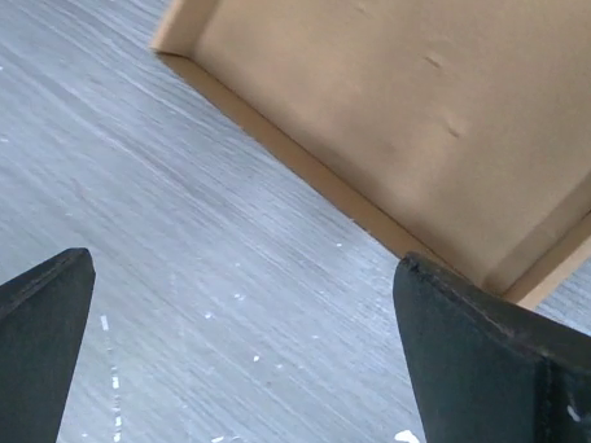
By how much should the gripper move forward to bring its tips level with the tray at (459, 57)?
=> It's 0.115 m.
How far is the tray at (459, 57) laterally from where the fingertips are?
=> Around 0.093 m to the right.
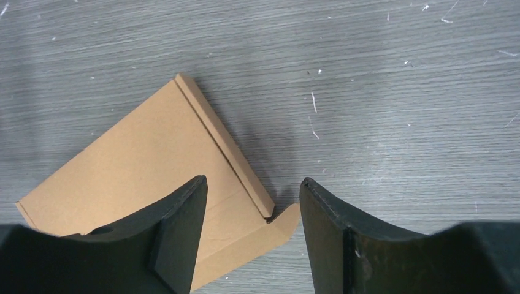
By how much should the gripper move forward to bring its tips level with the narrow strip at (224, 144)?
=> It's 0.051 m.
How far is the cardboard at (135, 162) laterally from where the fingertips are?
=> Around 0.096 m to the left.
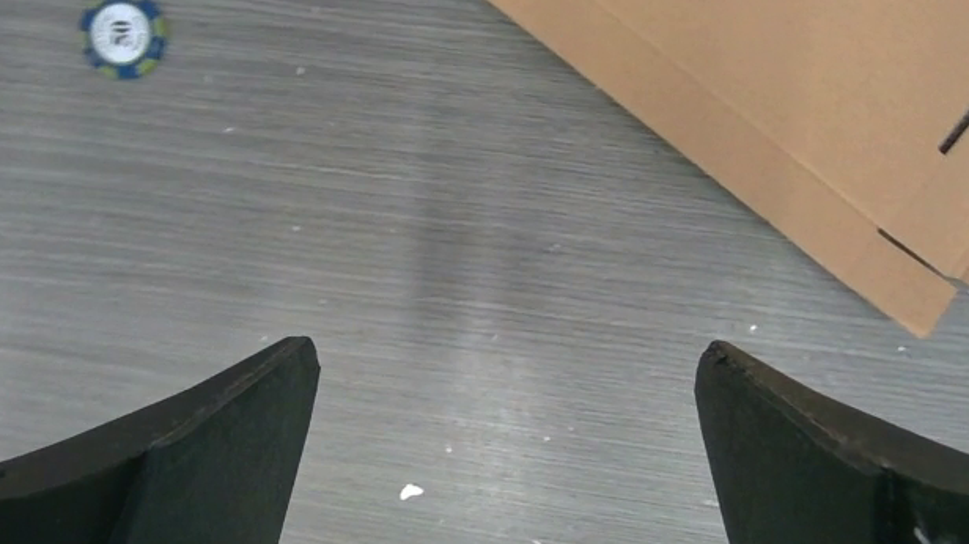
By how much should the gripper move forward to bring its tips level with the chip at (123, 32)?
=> It's 0.198 m.
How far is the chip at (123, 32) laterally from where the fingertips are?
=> Around 0.173 m to the left.
